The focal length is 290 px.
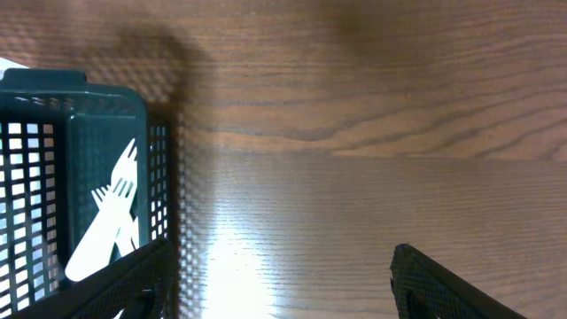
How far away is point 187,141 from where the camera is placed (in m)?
0.28

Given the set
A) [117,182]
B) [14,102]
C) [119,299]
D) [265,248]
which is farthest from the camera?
[265,248]

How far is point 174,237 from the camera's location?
291 mm

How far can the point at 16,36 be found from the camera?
275 millimetres

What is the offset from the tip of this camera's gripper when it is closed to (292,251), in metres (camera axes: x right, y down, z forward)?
(0.012, 0.060, 0.198)

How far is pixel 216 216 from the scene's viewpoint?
28.9 cm

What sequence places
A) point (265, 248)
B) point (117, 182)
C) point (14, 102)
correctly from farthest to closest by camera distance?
point (265, 248)
point (117, 182)
point (14, 102)

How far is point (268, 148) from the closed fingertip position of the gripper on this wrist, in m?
0.20

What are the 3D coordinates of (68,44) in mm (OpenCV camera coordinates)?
(-206, -110, 276)

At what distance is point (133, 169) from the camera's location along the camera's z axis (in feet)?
0.88

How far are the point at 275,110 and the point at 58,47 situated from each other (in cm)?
22.0

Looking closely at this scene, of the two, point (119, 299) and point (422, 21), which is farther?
point (422, 21)

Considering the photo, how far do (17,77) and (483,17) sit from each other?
15.35 inches

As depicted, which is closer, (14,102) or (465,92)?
(14,102)

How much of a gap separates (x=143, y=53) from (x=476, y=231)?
14.86 inches

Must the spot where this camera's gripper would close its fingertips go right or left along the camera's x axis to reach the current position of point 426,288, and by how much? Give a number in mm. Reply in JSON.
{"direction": "right", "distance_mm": 38}

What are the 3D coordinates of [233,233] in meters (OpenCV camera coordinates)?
(-0.048, 0.076, 0.291)

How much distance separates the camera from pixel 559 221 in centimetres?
29.1

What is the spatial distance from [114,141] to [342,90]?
0.746 feet

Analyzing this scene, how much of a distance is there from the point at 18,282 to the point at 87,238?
5.5cm

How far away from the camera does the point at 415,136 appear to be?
0.931 feet

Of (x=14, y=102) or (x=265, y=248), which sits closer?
(x=14, y=102)

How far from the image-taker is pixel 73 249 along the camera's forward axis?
0.29 metres

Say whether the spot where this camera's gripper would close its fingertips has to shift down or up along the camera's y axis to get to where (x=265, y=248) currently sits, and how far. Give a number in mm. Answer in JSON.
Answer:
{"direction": "down", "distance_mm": 57}

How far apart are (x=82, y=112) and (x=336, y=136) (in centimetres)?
24.3

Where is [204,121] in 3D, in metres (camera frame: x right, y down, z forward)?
(-0.075, -0.036, 0.282)

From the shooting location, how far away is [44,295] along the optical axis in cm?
26.5
